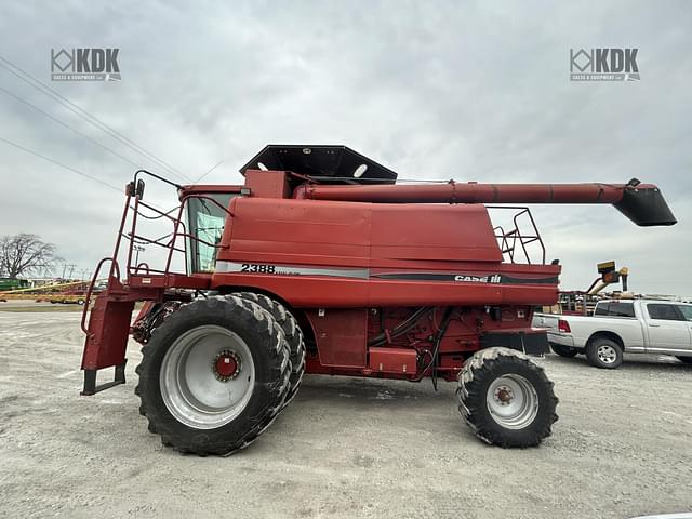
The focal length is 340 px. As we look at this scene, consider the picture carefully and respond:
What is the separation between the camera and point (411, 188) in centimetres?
444

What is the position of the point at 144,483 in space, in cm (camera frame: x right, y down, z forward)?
(-152, 169, 254)

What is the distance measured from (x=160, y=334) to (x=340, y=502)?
2153mm

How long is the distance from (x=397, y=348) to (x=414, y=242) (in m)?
1.28

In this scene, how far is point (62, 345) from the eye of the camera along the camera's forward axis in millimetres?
8125

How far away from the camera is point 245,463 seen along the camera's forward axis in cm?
289

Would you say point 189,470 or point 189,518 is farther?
point 189,470

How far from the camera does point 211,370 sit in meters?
3.48

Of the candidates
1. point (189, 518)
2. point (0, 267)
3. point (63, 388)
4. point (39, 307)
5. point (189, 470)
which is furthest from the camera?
point (0, 267)

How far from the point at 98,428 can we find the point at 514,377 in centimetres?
435

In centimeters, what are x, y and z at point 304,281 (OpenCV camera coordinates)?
(-47, 25, 376)

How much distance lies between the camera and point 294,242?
383 cm

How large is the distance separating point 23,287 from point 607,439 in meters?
52.4

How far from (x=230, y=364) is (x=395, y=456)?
1793mm

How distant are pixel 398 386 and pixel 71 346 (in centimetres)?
784

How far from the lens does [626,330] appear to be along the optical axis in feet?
27.5

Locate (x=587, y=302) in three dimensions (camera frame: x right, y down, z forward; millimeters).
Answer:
(9861, 1743, 13734)

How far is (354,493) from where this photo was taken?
8.16ft

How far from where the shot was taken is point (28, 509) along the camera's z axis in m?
2.20

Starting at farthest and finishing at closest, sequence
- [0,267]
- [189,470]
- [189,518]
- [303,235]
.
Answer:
[0,267], [303,235], [189,470], [189,518]

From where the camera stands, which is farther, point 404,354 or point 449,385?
point 449,385

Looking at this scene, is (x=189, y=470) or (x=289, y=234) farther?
(x=289, y=234)

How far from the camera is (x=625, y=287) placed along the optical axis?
11.5 meters
